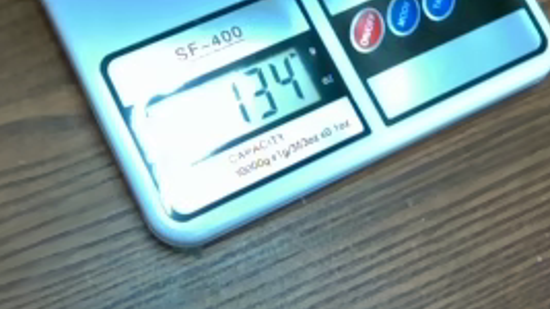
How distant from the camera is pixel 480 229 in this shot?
0.222 metres

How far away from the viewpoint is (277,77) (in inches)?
8.29

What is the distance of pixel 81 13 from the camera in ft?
0.678

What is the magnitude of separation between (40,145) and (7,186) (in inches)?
0.66

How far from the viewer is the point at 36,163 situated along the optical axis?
20.9 centimetres

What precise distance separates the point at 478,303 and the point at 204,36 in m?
0.121

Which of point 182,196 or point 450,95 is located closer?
point 182,196

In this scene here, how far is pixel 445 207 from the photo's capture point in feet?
0.732

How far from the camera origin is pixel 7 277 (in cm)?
19.5

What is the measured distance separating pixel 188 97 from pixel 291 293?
6.8 cm

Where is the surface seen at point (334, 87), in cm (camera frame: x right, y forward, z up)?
(1.8, 21.4, 2.1)

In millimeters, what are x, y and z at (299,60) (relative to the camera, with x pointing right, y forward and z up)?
(7, 213, 29)

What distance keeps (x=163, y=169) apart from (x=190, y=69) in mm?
33

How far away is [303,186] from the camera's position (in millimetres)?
203

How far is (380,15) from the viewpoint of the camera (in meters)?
0.223

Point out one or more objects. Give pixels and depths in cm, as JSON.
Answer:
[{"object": "scale", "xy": [260, 73], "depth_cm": 21.0}]

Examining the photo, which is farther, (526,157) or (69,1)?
(526,157)
